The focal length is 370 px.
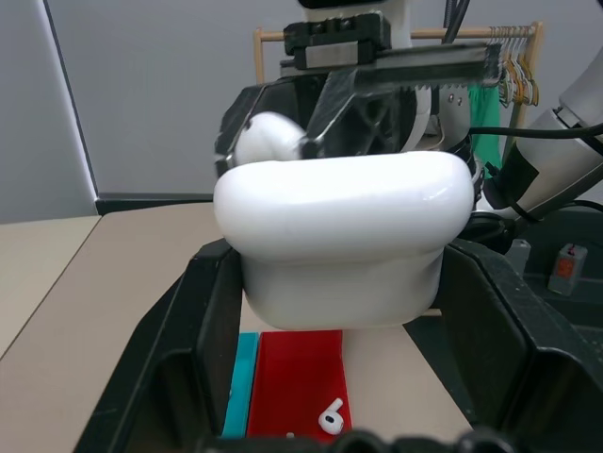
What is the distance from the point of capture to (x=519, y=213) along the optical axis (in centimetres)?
33.3

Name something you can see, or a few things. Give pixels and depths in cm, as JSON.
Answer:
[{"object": "white case", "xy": [343, 240], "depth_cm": 7.2}]

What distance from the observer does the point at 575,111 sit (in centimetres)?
28.5

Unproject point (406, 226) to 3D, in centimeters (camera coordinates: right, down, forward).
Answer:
(2.0, 0.0, 7.1)

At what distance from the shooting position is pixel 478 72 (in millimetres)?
102

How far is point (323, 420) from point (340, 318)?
19.5cm

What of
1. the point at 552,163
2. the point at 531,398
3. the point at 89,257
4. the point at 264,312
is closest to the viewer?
the point at 531,398

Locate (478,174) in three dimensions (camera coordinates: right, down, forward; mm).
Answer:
(154, -47, 323)

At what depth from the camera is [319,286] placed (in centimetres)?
8.7

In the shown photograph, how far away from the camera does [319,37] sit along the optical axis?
0.127m

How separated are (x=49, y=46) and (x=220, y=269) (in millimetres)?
1366

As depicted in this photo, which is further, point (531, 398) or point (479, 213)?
point (479, 213)

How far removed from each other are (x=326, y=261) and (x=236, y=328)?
0.028m

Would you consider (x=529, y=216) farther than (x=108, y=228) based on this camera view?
No

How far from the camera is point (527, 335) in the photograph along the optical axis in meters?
0.061

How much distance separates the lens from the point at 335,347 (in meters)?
0.315

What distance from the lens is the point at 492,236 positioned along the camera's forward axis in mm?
335

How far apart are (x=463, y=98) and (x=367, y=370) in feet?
0.719
